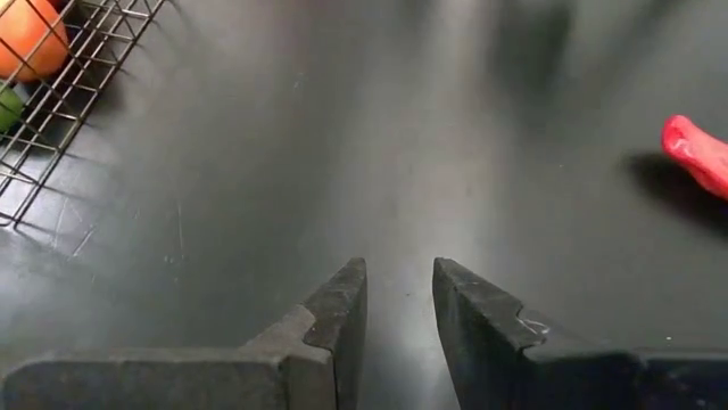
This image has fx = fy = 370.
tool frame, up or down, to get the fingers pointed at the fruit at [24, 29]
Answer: up
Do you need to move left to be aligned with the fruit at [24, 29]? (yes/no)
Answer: Yes
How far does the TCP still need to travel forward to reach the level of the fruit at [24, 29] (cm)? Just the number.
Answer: 19.0
